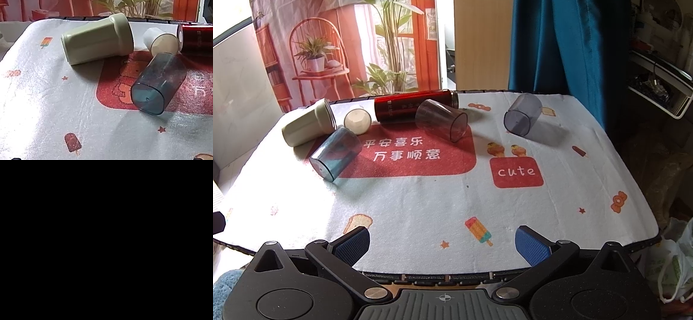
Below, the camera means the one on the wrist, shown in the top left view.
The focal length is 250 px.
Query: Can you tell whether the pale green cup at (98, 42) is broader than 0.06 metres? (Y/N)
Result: Y
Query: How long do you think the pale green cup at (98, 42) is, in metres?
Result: 0.132 metres end to end.
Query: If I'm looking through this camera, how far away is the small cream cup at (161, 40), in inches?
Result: 18.7 inches.
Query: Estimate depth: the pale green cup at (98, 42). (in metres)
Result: Looks like 0.475 metres.
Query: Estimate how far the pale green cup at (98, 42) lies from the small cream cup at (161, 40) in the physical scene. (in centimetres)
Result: Around 12.1 centimetres.
